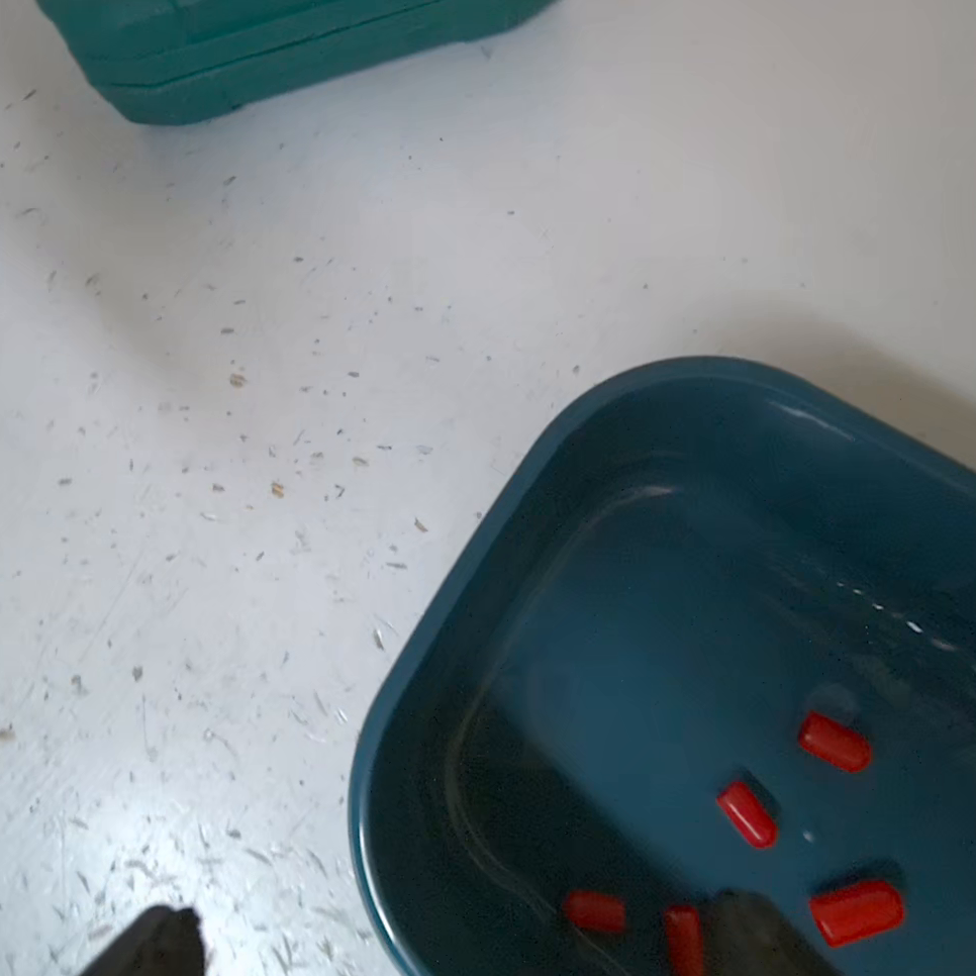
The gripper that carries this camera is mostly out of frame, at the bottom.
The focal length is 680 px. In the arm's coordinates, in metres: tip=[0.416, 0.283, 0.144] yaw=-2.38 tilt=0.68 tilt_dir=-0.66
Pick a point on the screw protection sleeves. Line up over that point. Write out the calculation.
Screw protection sleeves: pixel (683, 942)
Spot straight below the gripper: (481, 820)
Gap right in the image ~ 0.061 m
Gap up in the image ~ -0.030 m
Image right, in the arm's axes = (cos(yaw), sin(yaw)) = (cos(-2.38), sin(-2.38)) = (-0.724, -0.690)
Image up, in the arm's axes = (-sin(yaw), cos(yaw)) = (0.690, -0.724)
Move = gap right * image right + gap up * image up = 0.061 * (-0.724, -0.690) + (-0.030) * (0.690, -0.724) = (-0.065, -0.020) m
Goal = tip + move = (0.416, 0.283) + (-0.065, -0.020) = (0.351, 0.263) m
Distance to move = sqrt((-0.065)**2 + (-0.020)**2) = 0.068 m
Lined up before moving (within 0.02 m)? 0.068 >= 0.02, so no
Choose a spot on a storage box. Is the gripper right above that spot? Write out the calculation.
Storage box: pixel (661, 615)
Spot straight below the gripper: (481, 820)
Gap right in the image ~ 0.060 m
Gap up in the image ~ 0.062 m
Image right, in the arm's axes = (cos(yaw), sin(yaw)) = (cos(-2.38), sin(-2.38)) = (-0.724, -0.690)
Image up, in the arm's axes = (-sin(yaw), cos(yaw)) = (0.690, -0.724)
Move = gap right * image right + gap up * image up = 0.060 * (-0.724, -0.690) + 0.062 * (0.690, -0.724) = (-0.001, -0.086) m
Goal = tip + move = (0.416, 0.283) + (-0.001, -0.086) = (0.415, 0.197) m
Distance to move = sqrt((-0.001)**2 + (-0.086)**2) = 0.086 m
Lined up (within 0.02 m)? 0.086 >= 0.02, so no
